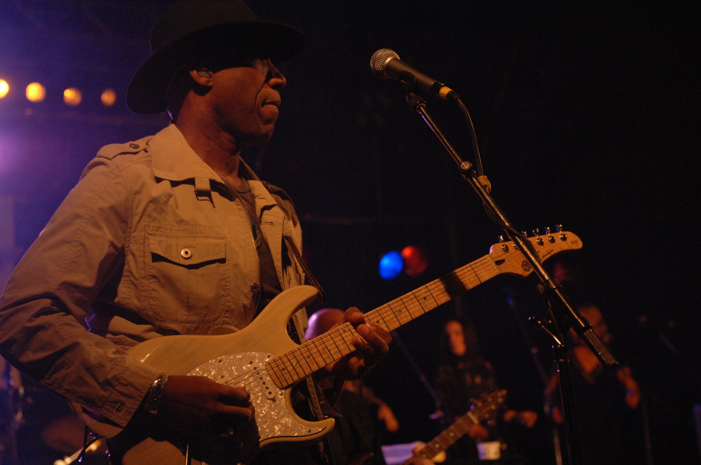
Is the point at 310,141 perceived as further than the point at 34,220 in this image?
Yes

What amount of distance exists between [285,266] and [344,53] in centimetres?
623

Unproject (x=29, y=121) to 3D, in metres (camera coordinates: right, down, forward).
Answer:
(-4.68, -1.62, 7.39)

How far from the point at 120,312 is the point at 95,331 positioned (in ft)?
0.54

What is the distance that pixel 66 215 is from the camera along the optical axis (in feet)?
6.93

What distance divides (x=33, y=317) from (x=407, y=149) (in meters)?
8.58

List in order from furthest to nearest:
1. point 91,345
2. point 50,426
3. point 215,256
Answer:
point 50,426, point 215,256, point 91,345

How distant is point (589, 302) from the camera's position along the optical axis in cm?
801

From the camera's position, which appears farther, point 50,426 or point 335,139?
point 335,139

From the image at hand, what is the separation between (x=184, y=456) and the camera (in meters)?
1.90

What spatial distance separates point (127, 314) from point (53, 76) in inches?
265

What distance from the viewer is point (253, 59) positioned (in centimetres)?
280

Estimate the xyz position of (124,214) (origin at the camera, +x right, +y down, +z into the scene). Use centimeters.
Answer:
(-99, -8, 222)

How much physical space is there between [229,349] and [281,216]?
0.92m

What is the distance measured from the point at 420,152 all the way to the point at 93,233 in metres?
8.43

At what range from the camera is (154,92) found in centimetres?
297

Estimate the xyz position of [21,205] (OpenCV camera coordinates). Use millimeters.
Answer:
(-4984, -407, 7691)

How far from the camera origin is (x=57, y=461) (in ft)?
19.0

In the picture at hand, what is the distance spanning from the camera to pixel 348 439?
11.8 ft

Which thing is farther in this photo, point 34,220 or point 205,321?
point 34,220

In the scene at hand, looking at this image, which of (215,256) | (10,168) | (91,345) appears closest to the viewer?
(91,345)

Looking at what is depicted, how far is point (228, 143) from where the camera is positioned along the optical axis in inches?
110

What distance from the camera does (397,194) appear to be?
1011 centimetres
